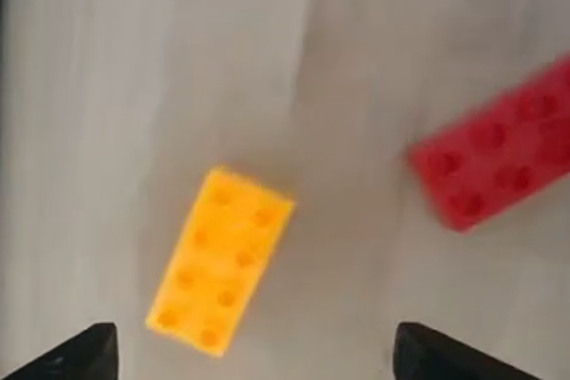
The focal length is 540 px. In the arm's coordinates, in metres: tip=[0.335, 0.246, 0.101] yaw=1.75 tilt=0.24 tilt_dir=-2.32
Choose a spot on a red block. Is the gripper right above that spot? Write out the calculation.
Red block: at (522, 118)
Where the gripper would land: (277, 269)
Error right in the image ≈ 0.077 m
Error up in the image ≈ 0.053 m
Image right, in the arm's axes = (cos(yaw), sin(yaw)) = (cos(1.75), sin(1.75)) = (-0.178, 0.984)
Image up, in the arm's axes = (-sin(yaw), cos(yaw)) = (-0.984, -0.178)
Move = error right × image right + error up × image up = 0.077 × (-0.178, 0.984) + 0.053 × (-0.984, -0.178) = (-0.066, 0.066) m
New position = tip + move = (0.335, 0.246) + (-0.066, 0.066) = (0.269, 0.312) m
Length of the move = √((-0.066)² + 0.066²) = 0.093 m
Lined up (within 0.02 m)? 0.093 ≥ 0.02, so no
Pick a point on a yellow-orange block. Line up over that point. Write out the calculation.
Yellow-orange block: at (219, 260)
Where the gripper would land: (277, 269)
Error right in the image ≈ -0.019 m
Error up in the image ≈ 0.007 m
Image right, in the arm's axes = (cos(yaw), sin(yaw)) = (cos(1.75), sin(1.75)) = (-0.178, 0.984)
Image up, in the arm's axes = (-sin(yaw), cos(yaw)) = (-0.984, -0.178)
Move = error right × image right + error up × image up = -0.019 × (-0.178, 0.984) + 0.007 × (-0.984, -0.178) = (-0.004, -0.020) m
New position = tip + move = (0.335, 0.246) + (-0.004, -0.020) = (0.331, 0.226) m
Length of the move = √((-0.004)² + (-0.020)²) = 0.02040 m
Lined up already (within 0.02 m)? 0.02040 ≥ 0.02, so no
